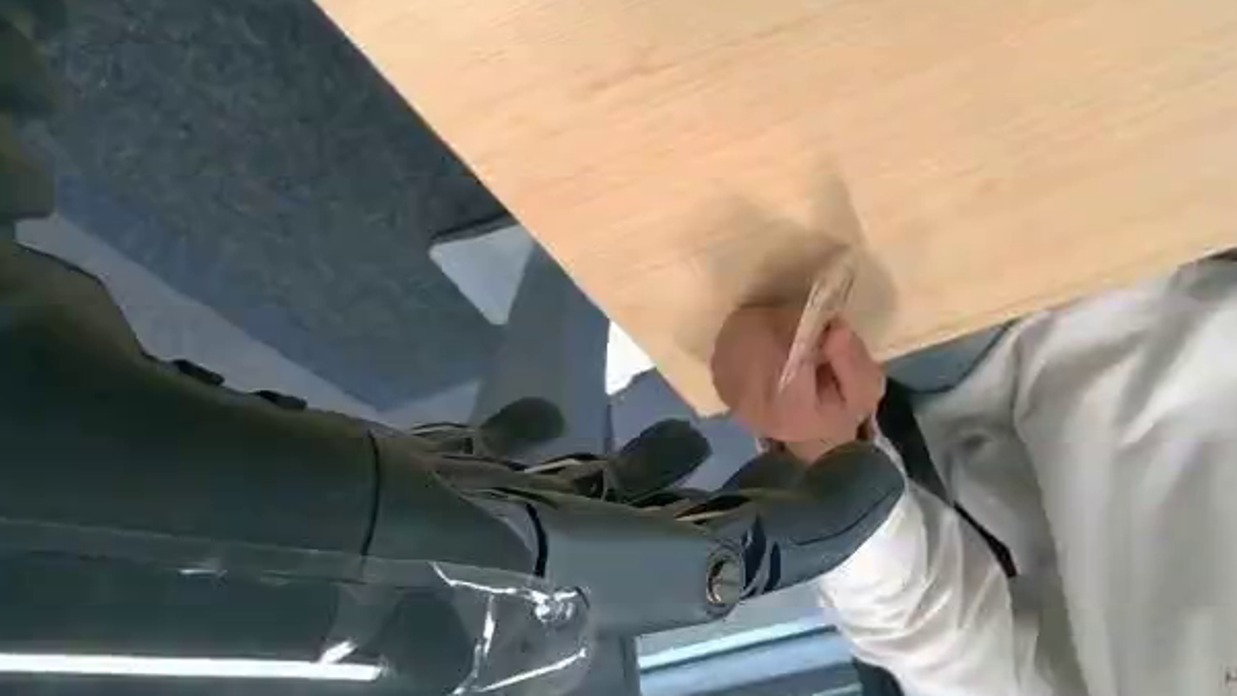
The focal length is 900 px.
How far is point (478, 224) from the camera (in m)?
1.61
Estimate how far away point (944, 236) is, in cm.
51.2
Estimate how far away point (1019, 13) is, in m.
0.39
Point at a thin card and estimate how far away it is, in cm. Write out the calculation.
Position in the image: (829, 292)
Edge pixels: (793, 379), (848, 250)
Size in pixels = √((848 - 793)² + (379 - 250)²) = 140 px
True size ≈ 8.0 cm
Depth = focal length · true size / size in pixels = 900 · 8.0 / 140 = 51.4 cm
